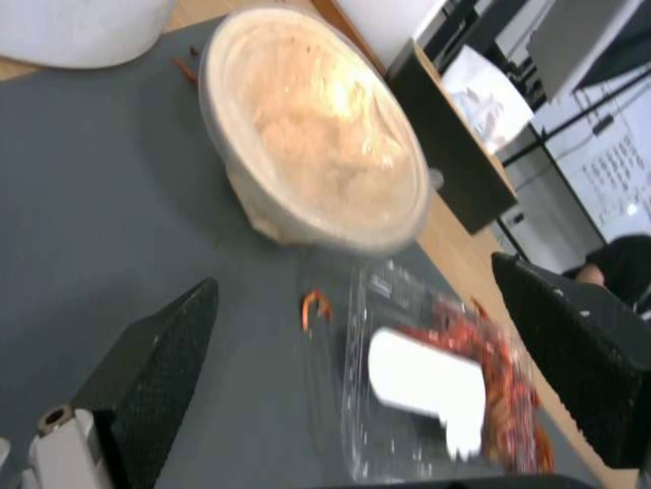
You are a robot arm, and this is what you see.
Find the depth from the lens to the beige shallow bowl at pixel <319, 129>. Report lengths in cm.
Approximately 27.2 cm
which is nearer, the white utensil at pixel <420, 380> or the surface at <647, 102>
The white utensil at pixel <420, 380>
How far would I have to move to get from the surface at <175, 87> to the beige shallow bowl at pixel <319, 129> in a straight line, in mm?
Approximately 109 mm
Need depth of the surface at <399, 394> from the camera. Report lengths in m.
Approximately 0.209 m
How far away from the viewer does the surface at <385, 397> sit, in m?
Approximately 0.201 m
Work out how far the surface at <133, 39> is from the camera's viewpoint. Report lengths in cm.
Approximately 19.3 cm
